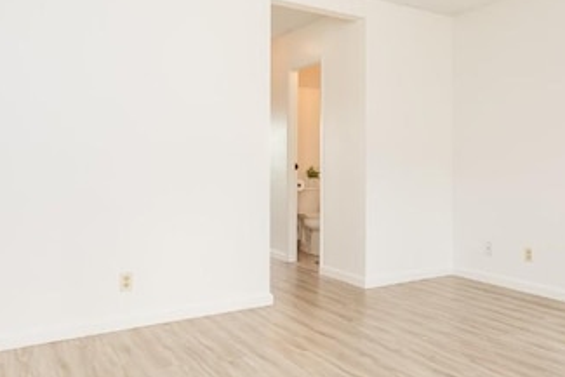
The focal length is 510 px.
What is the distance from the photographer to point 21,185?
3.09m

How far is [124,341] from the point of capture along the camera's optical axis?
315 cm

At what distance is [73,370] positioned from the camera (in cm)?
272

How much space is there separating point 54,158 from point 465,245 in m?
3.47

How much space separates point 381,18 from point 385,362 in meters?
2.96

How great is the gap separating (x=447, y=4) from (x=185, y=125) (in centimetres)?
258

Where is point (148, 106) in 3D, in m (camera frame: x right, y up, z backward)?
(-0.85, 0.54, -3.42)

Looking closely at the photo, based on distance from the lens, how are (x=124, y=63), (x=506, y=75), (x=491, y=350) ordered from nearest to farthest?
(x=491, y=350) → (x=124, y=63) → (x=506, y=75)

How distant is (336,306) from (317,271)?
127cm

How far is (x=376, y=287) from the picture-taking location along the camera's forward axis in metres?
4.33

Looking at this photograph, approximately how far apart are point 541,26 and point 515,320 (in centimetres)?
232

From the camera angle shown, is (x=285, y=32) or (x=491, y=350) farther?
(x=285, y=32)

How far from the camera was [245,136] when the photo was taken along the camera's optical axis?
3.77 m

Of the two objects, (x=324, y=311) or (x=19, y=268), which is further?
(x=324, y=311)

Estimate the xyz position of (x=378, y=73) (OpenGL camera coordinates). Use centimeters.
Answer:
(85, 101, -437)

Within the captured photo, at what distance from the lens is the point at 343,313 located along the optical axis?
142 inches

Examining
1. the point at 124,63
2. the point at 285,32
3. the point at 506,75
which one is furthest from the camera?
the point at 285,32

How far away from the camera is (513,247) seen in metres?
4.16

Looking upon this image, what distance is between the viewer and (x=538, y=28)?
3880 millimetres

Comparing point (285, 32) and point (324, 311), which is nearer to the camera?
point (324, 311)

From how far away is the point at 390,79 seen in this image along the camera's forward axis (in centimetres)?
443

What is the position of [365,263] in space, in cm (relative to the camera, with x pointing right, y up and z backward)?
(74, -64, -436)

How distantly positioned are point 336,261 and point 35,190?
2616mm
